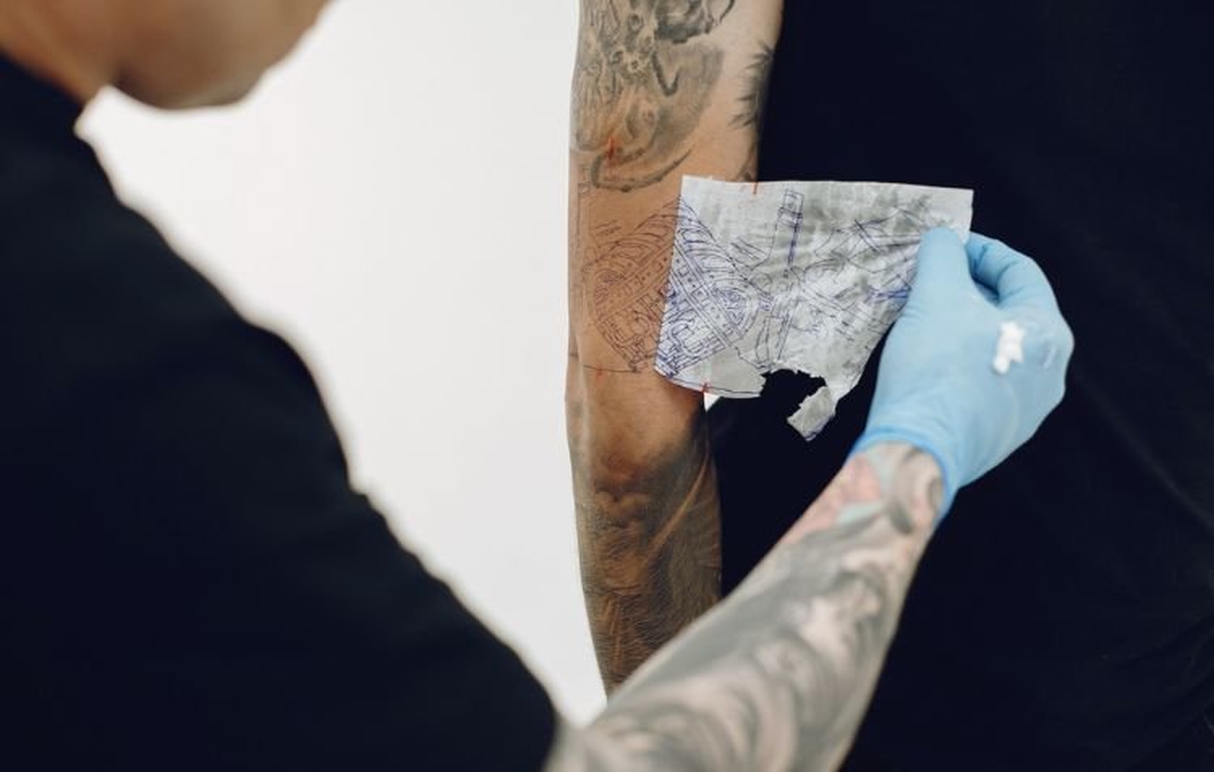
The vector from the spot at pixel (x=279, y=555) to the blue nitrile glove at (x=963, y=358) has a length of 383 millimetres.
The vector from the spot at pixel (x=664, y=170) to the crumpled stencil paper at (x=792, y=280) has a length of 100 millimetres.
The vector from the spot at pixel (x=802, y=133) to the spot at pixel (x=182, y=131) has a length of 641 millimetres.
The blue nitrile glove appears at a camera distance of 765 millimetres.
